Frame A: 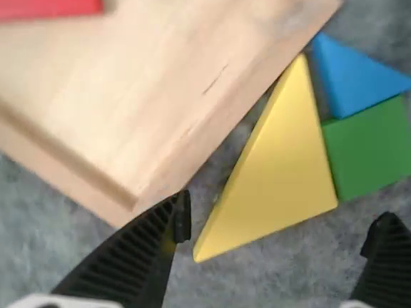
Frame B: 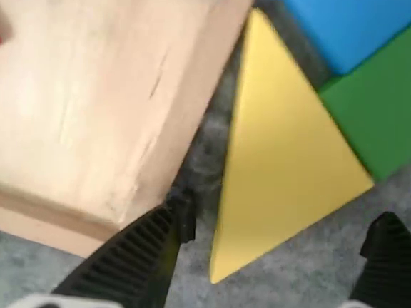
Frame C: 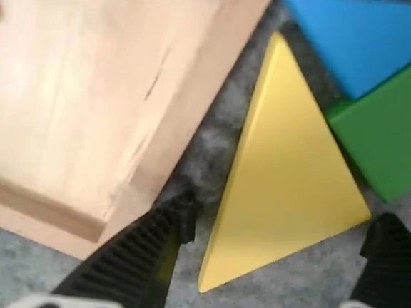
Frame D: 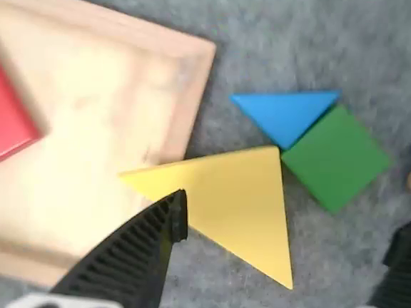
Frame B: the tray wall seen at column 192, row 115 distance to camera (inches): 4.0
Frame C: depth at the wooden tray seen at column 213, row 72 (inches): 3.5
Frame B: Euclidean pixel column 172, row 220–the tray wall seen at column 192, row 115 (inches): 1.4
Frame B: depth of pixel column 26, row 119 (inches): 4.2
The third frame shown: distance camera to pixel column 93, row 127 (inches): 4.0
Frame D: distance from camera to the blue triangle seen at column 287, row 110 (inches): 5.5
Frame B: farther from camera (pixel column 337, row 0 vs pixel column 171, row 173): pixel column 171, row 173
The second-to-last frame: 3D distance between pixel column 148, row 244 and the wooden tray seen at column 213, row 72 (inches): 2.1
